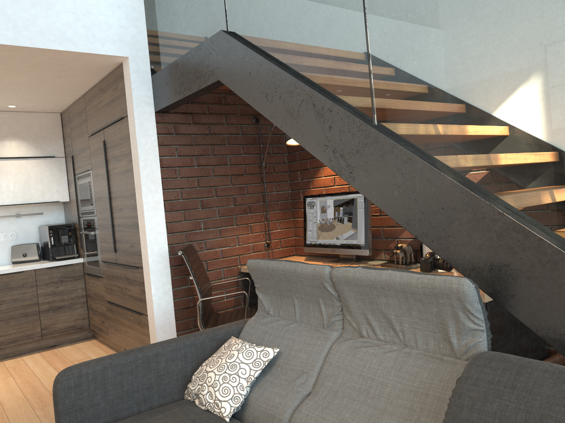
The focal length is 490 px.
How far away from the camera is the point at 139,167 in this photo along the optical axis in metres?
3.56

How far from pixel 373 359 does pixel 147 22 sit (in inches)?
121

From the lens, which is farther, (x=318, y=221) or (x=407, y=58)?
(x=318, y=221)

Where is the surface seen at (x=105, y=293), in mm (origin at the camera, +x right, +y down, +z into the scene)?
(-1639, 757, 4520)

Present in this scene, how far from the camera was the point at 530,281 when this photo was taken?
1.50m

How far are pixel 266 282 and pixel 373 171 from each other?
82cm

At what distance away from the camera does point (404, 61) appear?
1.85m

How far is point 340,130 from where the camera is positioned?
210 centimetres

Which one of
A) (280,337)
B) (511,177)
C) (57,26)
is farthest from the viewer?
(57,26)

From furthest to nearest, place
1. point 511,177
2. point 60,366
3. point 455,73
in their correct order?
1. point 60,366
2. point 455,73
3. point 511,177

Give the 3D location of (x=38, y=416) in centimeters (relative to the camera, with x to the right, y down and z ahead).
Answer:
(-159, 134, 320)

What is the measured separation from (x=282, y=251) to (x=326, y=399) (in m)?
2.50

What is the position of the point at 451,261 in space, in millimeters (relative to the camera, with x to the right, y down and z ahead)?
(592, 177, 1718)

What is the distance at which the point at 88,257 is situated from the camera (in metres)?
5.76

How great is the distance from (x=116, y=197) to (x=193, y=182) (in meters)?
0.72

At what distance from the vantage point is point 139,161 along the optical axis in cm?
356

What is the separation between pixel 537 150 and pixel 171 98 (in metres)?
2.52

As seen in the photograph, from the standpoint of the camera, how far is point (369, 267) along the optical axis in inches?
73.3

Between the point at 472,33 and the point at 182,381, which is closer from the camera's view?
the point at 472,33

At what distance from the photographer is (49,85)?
4106 mm

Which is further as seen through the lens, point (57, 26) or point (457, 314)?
point (57, 26)

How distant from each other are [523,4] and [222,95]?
111 inches

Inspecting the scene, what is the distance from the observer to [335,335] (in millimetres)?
2042
